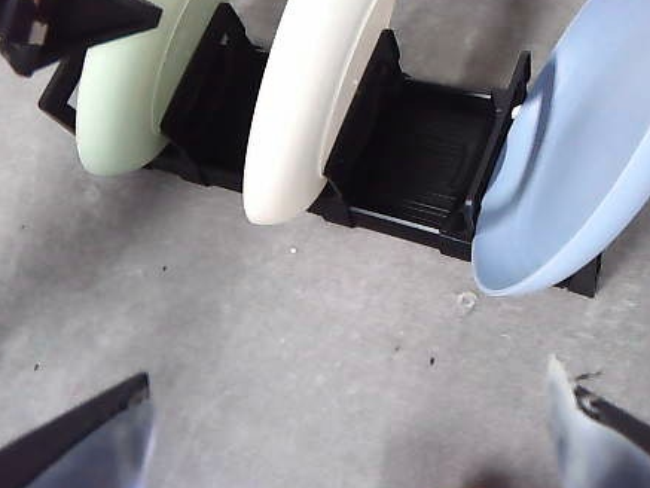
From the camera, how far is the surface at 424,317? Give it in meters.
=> 0.432 m
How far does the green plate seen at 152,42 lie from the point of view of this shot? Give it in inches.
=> 15.9 in
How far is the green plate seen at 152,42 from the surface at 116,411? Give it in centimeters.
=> 33.4 cm
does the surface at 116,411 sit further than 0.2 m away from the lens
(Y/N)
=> N
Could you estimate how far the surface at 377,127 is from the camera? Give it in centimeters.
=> 48.0 cm
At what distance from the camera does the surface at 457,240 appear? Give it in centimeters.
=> 41.9 cm
